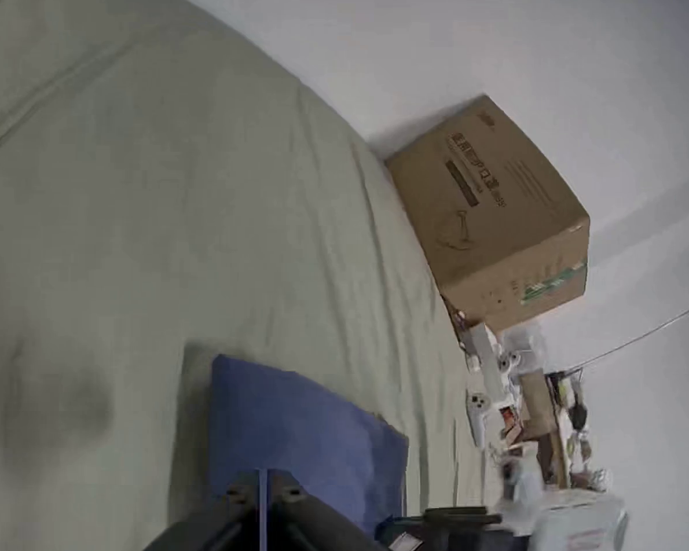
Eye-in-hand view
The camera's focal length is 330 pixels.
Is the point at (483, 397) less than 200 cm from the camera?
yes
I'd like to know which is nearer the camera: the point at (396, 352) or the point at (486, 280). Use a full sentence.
Of the point at (486, 280) and the point at (396, 352), the one nearer the lens is the point at (396, 352).
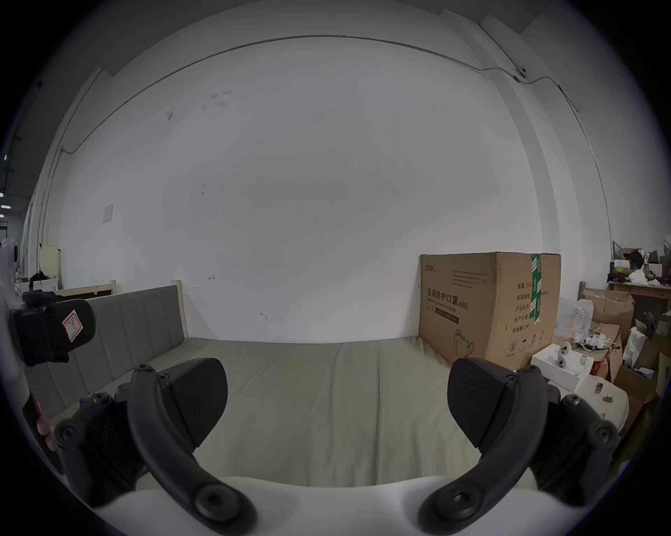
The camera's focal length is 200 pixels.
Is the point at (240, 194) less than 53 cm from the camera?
no
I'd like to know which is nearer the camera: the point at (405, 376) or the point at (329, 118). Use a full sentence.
Of the point at (329, 118) and the point at (405, 376), the one nearer the lens is the point at (405, 376).
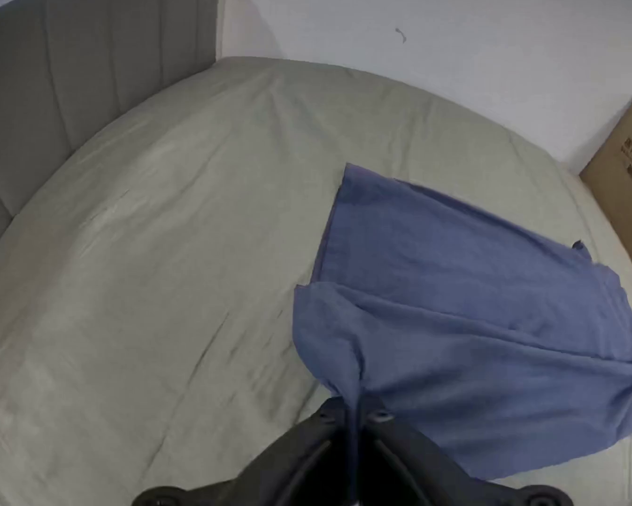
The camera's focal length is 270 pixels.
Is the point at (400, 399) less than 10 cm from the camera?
no
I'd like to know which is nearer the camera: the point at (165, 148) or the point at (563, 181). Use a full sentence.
Of the point at (563, 181) and the point at (165, 148), the one nearer the lens is the point at (165, 148).
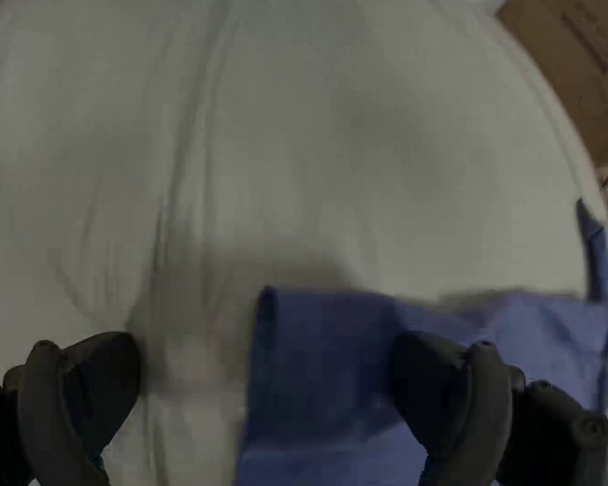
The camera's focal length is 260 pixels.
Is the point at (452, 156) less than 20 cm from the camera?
yes
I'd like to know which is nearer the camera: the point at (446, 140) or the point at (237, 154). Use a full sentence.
Of the point at (237, 154) and the point at (446, 140), the one nearer the lens is the point at (237, 154).
